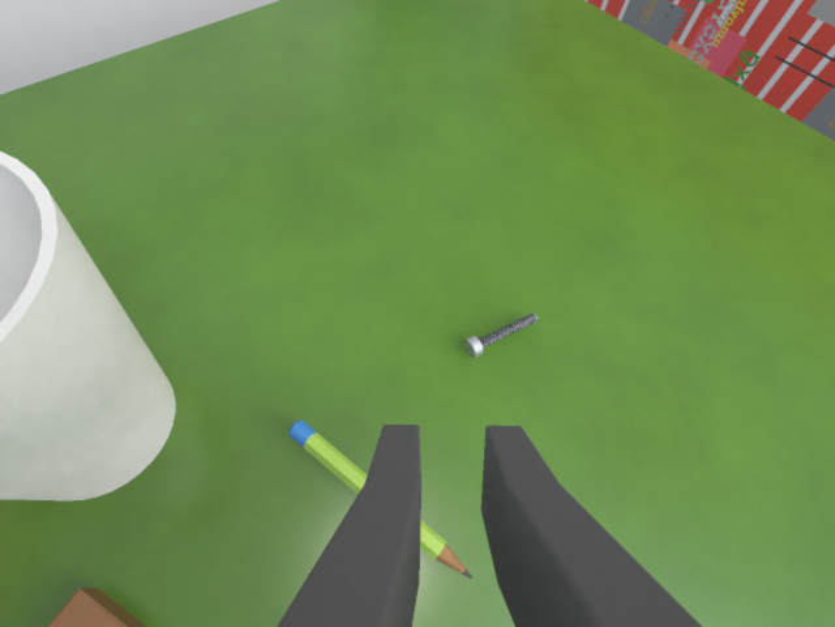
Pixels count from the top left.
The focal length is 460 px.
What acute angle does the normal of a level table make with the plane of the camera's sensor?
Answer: Approx. 60 deg
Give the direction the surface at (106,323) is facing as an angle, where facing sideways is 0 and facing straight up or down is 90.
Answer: Approx. 7 deg
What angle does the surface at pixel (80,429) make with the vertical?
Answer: Approx. 7 deg
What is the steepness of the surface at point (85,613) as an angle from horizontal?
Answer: Approx. 0 deg
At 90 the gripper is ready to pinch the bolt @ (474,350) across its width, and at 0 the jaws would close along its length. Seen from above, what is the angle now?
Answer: Approx. 29 deg
